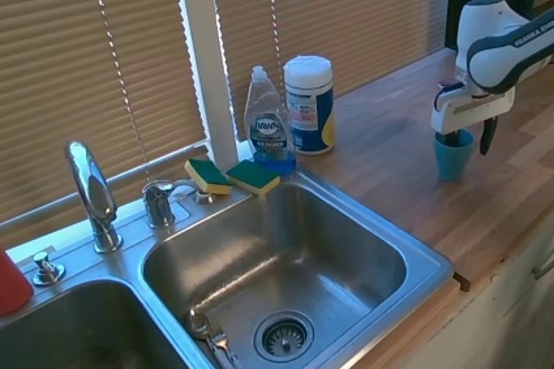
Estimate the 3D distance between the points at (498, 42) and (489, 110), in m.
0.256
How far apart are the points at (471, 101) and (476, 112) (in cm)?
3.5
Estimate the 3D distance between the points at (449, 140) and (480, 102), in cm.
10.0
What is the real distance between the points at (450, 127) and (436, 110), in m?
0.045
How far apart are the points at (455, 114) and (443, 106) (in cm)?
3.7
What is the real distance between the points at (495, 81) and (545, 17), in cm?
13.0
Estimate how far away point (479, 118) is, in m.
1.069
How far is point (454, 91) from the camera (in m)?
1.023
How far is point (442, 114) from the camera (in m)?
1.013
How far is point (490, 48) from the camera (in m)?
0.856
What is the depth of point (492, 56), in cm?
85.5
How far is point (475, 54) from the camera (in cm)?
87.7
